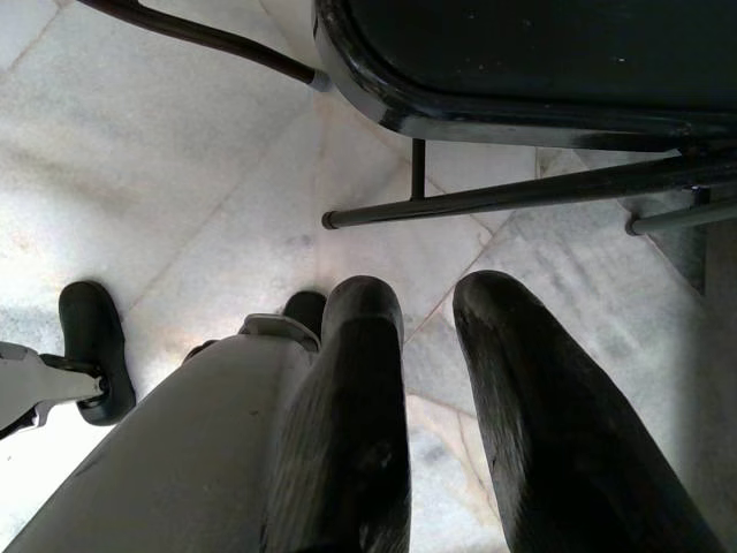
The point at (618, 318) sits 65.6 centimeters from the camera.
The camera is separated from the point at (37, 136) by 60.2 centimeters.
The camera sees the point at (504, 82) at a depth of 21.7 centimeters.
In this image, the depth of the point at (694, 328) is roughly 67.7 centimeters.
